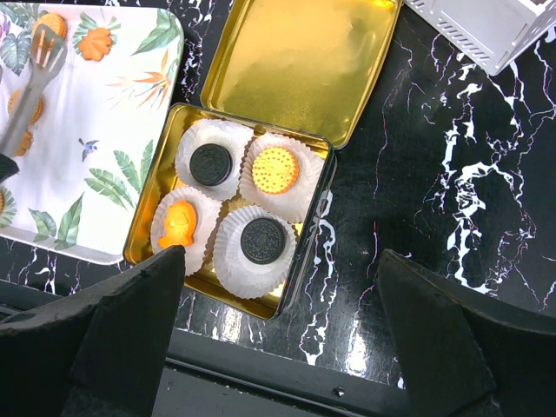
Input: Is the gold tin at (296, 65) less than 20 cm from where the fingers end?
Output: No.
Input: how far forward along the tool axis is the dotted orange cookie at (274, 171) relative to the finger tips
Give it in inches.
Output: Approx. 6.6 in.
